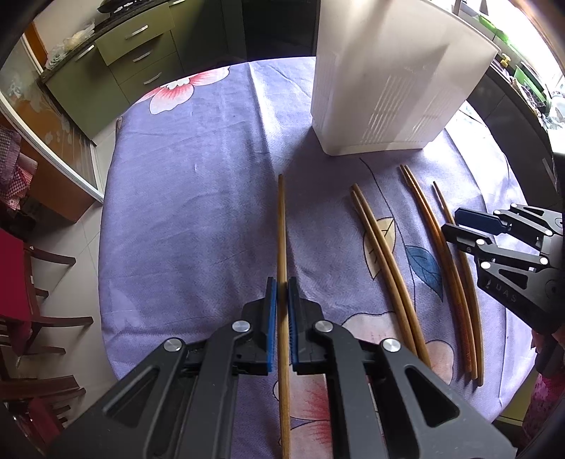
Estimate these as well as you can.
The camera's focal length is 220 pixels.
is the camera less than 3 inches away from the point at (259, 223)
no
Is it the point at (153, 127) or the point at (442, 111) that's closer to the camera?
point at (442, 111)
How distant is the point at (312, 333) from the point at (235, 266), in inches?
3.8
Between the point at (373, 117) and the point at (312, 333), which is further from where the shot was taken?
point at (373, 117)
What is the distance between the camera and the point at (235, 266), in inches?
6.3
